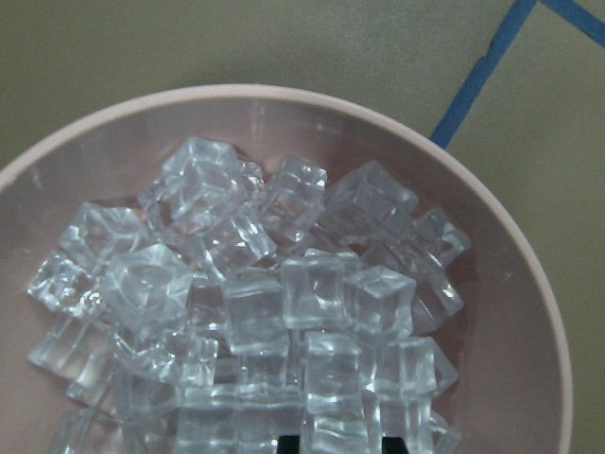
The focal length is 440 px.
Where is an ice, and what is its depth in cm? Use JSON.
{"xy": [312, 279], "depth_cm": 16.4}
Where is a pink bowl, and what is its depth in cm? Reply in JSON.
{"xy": [509, 404], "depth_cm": 15.9}
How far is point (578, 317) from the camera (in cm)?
24.0
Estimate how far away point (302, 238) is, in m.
0.175
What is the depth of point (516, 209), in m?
0.232
